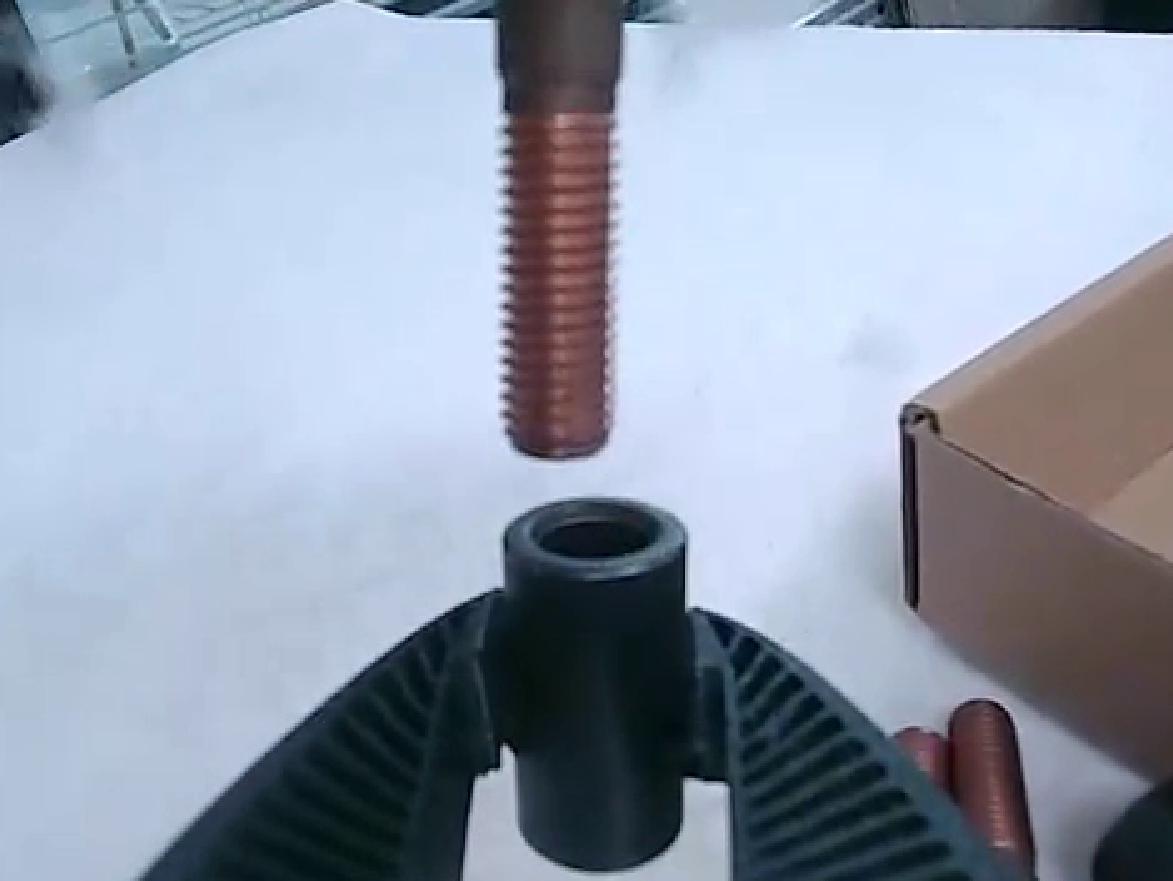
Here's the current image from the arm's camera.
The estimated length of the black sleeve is 4 cm.
